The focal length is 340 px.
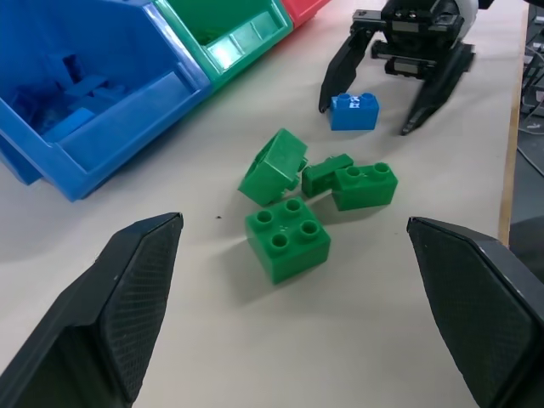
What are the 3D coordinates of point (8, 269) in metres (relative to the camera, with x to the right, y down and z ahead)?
(-0.136, 0.033, 0.170)

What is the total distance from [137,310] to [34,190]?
0.627 ft

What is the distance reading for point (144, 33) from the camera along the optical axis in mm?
231

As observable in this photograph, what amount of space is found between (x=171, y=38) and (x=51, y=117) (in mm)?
114

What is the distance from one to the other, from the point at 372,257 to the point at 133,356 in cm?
12.6

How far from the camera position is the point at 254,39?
27.6 centimetres

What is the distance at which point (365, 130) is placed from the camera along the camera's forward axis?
0.236 metres

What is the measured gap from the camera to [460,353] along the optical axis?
0.076 meters

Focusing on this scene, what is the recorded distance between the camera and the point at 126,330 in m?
0.064

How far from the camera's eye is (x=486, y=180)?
0.196 metres

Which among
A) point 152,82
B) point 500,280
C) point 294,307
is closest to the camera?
point 500,280

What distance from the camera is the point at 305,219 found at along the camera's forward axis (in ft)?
0.544

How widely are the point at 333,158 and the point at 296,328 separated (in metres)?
0.103

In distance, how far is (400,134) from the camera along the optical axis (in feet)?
0.749

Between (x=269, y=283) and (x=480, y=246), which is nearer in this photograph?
(x=480, y=246)

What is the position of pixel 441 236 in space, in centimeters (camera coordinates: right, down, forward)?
(4.3, 0.8, 8.5)

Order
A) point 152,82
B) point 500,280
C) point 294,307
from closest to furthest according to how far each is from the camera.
point 500,280 → point 294,307 → point 152,82

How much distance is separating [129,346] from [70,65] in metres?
0.285

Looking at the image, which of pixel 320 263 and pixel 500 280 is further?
pixel 320 263

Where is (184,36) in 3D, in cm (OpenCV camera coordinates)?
(-6.2, -11.9, 23.4)

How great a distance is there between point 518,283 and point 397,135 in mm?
180

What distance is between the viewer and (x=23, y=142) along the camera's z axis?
16.6 centimetres

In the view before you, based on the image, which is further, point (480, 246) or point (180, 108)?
point (180, 108)
